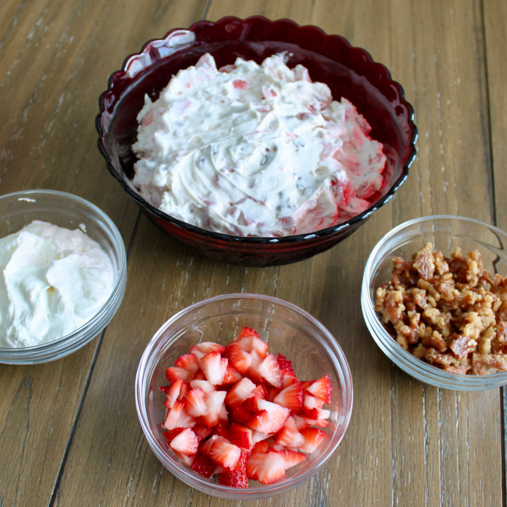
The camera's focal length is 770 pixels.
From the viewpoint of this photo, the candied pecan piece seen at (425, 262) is 51.6 centimetres away.
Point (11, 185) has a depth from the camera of 57.3 centimetres.
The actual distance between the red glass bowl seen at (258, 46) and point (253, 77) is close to 4.3 centimetres.
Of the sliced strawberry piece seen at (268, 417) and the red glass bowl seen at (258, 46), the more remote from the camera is the red glass bowl.
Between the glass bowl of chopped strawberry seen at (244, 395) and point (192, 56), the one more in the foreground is the glass bowl of chopped strawberry seen at (244, 395).
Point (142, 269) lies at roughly 54.3 centimetres from the camera.
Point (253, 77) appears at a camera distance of 55.6 centimetres.
